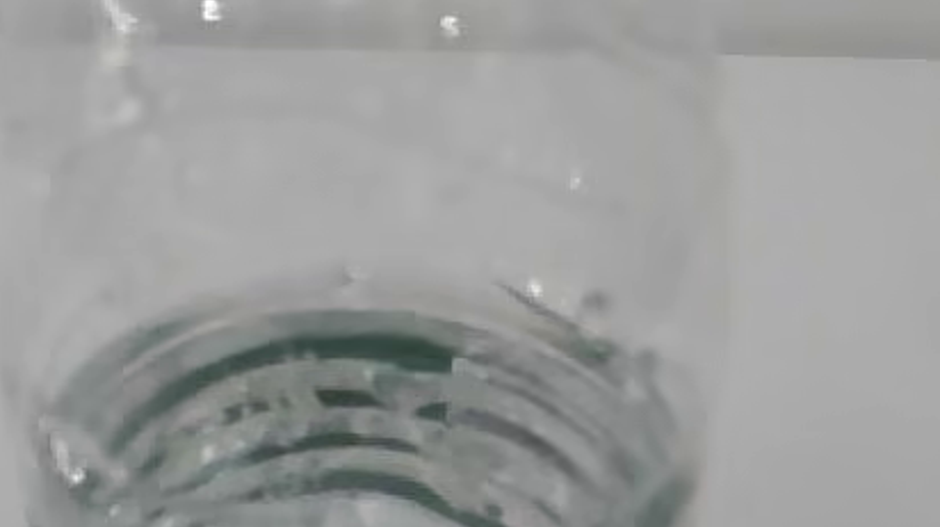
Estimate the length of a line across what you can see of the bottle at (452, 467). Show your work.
True span: about 13.8 cm
Edge pixels: (23, 467), (697, 467)
Apparent span = 697 - 23 = 674 px
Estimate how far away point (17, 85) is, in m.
0.376
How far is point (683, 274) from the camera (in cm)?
28.3
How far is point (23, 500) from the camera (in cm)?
22.5
